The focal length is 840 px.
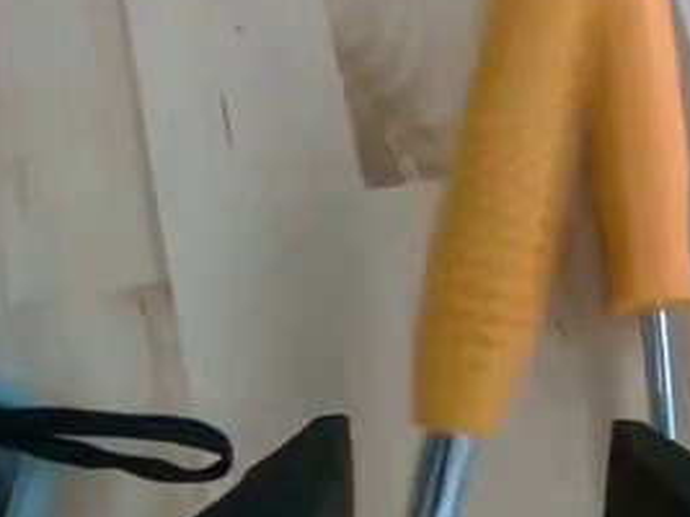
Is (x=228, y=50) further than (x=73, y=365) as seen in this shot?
Yes

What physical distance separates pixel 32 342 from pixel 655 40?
152 mm

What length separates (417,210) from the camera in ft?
0.65

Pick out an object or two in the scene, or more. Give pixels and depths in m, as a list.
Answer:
- hammer (489, 249): 0.155 m
- screwdriver (637, 146): 0.188 m

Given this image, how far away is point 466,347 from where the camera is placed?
15.2 centimetres

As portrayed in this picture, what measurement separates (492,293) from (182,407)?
0.07m

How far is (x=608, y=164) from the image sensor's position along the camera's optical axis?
7.50 inches

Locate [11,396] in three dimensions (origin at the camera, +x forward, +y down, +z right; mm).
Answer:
(160, 26, -61)

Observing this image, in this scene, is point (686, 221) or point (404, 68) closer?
point (686, 221)

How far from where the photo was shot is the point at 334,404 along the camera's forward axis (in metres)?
0.18

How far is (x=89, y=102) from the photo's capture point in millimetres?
198

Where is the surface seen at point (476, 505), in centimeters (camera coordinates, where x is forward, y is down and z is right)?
(18.1, 5.4, 2.9)

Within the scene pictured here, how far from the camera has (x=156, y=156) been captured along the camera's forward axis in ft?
0.64

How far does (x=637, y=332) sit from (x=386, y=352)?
0.06 meters

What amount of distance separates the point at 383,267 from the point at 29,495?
87 millimetres

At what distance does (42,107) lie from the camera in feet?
0.65

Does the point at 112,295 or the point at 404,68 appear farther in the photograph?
the point at 404,68

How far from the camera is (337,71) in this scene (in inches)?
8.10
